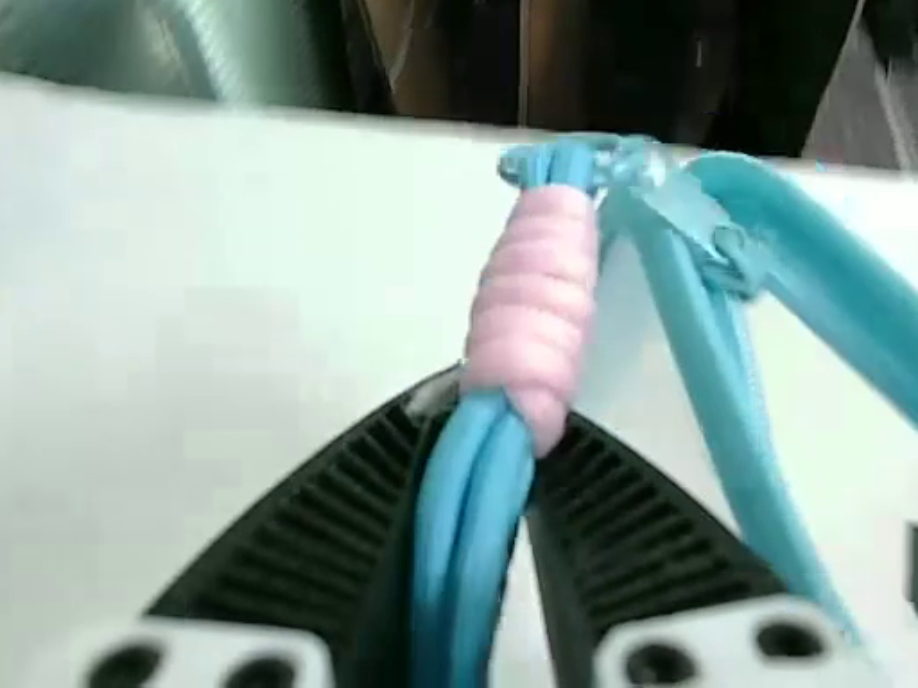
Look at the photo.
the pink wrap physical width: 1.8 cm.
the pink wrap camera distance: 12.0 cm.
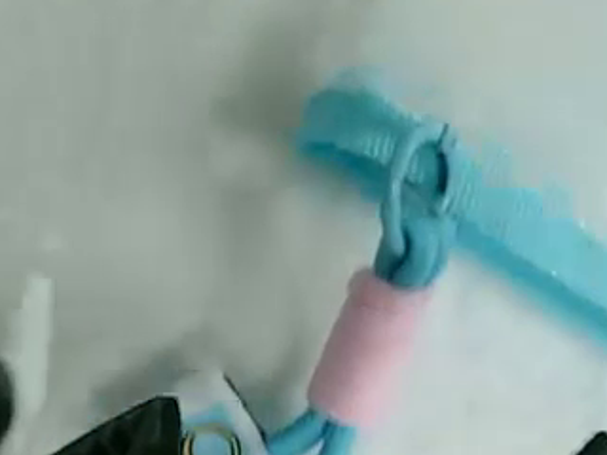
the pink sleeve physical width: 1.5 cm.
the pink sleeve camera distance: 16.8 cm.
